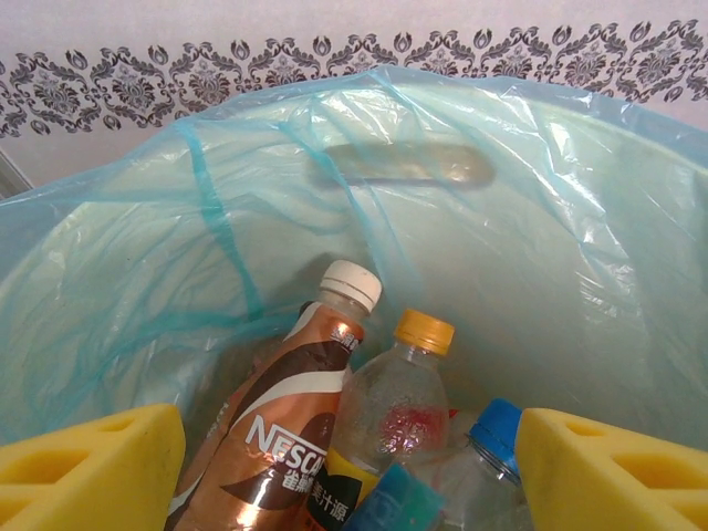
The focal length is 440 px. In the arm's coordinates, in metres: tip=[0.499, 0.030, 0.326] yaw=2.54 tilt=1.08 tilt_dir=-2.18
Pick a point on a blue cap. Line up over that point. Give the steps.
Blue cap: at (495, 425)
Going straight down, the gripper lands at: (346, 511)
Gap right in the image ≈ 0.063 m
Gap up in the image ≈ 0.027 m
Image right, in the arm's axes = (cos(yaw), sin(yaw)) = (cos(2.54), sin(2.54)) = (-0.824, 0.566)
Image up, in the arm's axes = (-sin(yaw), cos(yaw)) = (-0.566, -0.824)
Move = gap right × image right + gap up × image up = 0.063 × (-0.824, 0.566) + 0.027 × (-0.566, -0.824) = (-0.067, 0.013) m
New position = tip + move = (0.499, 0.030) + (-0.067, 0.013) = (0.432, 0.043) m
Length of the move = √((-0.067)² + 0.013²) = 0.068 m
Lined up to begin with (within 0.02 m)? 0.068 ≥ 0.02, so no
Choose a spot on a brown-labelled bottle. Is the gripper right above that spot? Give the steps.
Brown-labelled bottle: at (276, 425)
Going straight down, the gripper lands at: (346, 511)
Gap right in the image ≈ -0.031 m
Gap up in the image ≈ 0.028 m
Image right, in the arm's axes = (cos(yaw), sin(yaw)) = (cos(2.54), sin(2.54)) = (-0.824, 0.566)
Image up, in the arm's axes = (-sin(yaw), cos(yaw)) = (-0.566, -0.824)
Move = gap right × image right + gap up × image up = -0.031 × (-0.824, 0.566) + 0.028 × (-0.566, -0.824) = (0.010, -0.041) m
New position = tip + move = (0.499, 0.030) + (0.010, -0.041) = (0.509, -0.011) m
Length of the move = √(0.010² + (-0.041)²) = 0.042 m
Lined up (within 0.02 m)? 0.042 ≥ 0.02, so no
